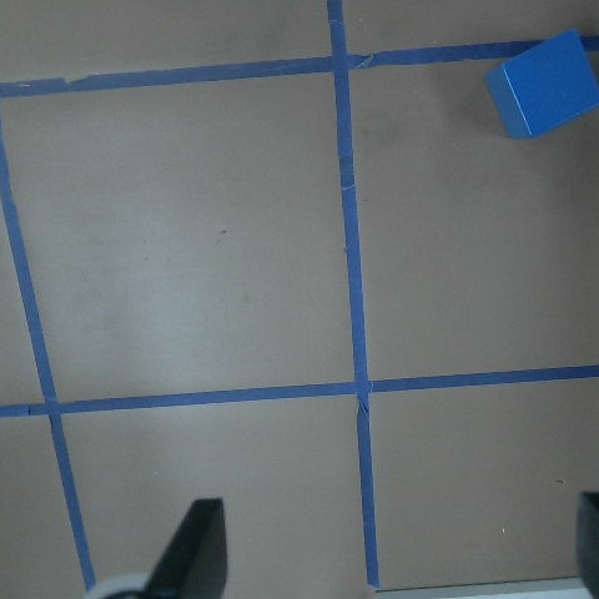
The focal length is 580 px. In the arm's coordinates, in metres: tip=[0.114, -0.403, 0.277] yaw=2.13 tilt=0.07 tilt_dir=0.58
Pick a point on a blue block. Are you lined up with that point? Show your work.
Blue block: pixel (547, 86)
Spot straight below the gripper: (370, 308)
Offset right in the image ≈ 0.108 m
Offset up in the image ≈ 0.147 m
Image right, in the arm's axes = (cos(yaw), sin(yaw)) = (cos(2.13), sin(2.13)) = (-0.531, 0.848)
Image up, in the arm's axes = (-sin(yaw), cos(yaw)) = (-0.848, -0.531)
Move = offset right · image right + offset up · image up = 0.108 · (-0.531, 0.848) + 0.147 · (-0.848, -0.531) = (-0.182, 0.014) m
Target = tip + move = (0.114, -0.403) + (-0.182, 0.014) = (-0.068, -0.389) m
Length of the move = √((-0.182)² + 0.014²) = 0.183 m
Lined up (within 0.02 m)? 0.183 ≥ 0.02, so no
